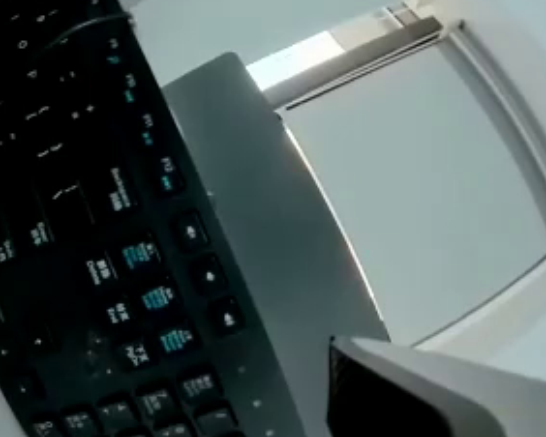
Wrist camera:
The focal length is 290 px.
Q: Compute the depth of the spot at x=225, y=184 in camera coordinates. Reply in plain English.
A: In camera coordinates, the spot at x=225, y=184 has a depth of 50.8cm.
Q: Can you tell me which is farther away, the spot at x=374, y=176 or the spot at x=275, y=314? Reply in plain English.
A: Comparing how far the spot at x=374, y=176 and the spot at x=275, y=314 are from the camera, the farther is the spot at x=374, y=176.
Q: The spot at x=208, y=167 from the spot at x=235, y=205, distance? Reply in plain English.
A: Straight-line distance, the spot at x=208, y=167 to the spot at x=235, y=205: 8.8cm.
Q: Please tell me the depth of the spot at x=179, y=97 as seen from the camera. Reply in plain English.
A: The camera sees the spot at x=179, y=97 at a depth of 54.1cm.
